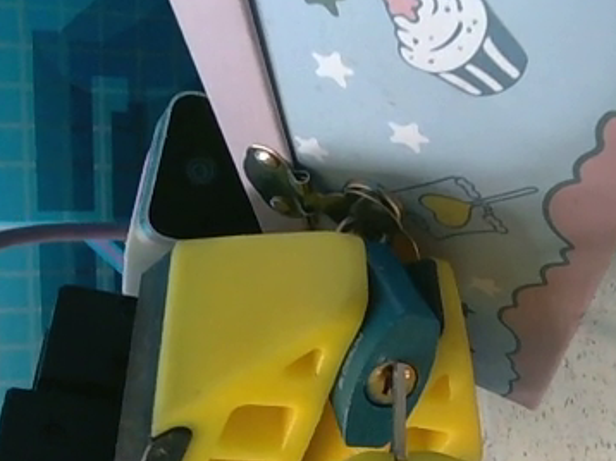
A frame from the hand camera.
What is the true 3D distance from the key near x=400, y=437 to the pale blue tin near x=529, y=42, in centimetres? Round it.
~6 centimetres
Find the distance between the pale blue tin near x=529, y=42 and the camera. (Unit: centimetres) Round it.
~8 centimetres
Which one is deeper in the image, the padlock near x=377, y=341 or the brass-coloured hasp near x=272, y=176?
the brass-coloured hasp
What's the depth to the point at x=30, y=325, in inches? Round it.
~28 inches
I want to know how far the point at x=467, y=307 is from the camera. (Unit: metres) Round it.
~0.13 metres
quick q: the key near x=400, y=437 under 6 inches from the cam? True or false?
true
